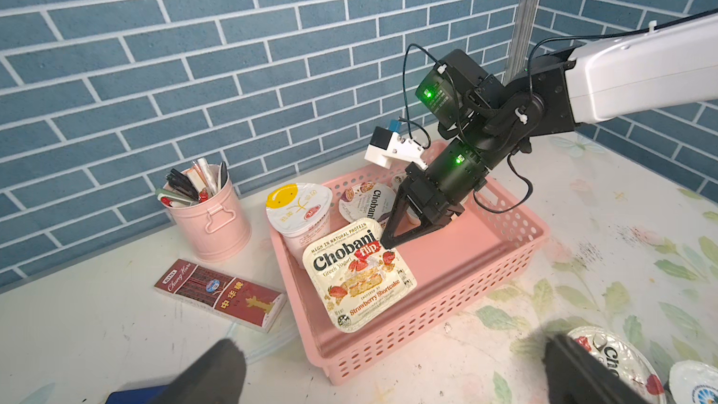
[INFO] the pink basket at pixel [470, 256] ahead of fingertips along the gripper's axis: 31 centimetres
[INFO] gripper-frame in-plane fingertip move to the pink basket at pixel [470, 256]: right 12 centimetres and down 26 centimetres
